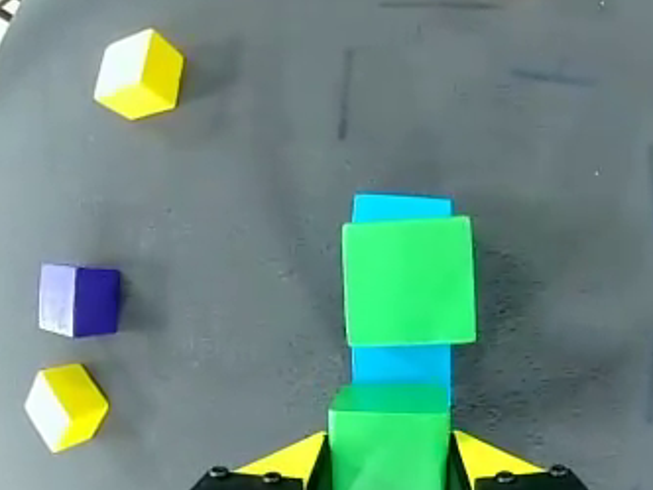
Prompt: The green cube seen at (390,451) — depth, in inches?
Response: Depth: 3.4 in.

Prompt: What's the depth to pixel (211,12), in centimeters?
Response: Looks like 18.9 cm.

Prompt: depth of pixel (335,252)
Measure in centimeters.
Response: 15.7 cm.

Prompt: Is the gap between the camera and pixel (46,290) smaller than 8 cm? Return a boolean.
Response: False

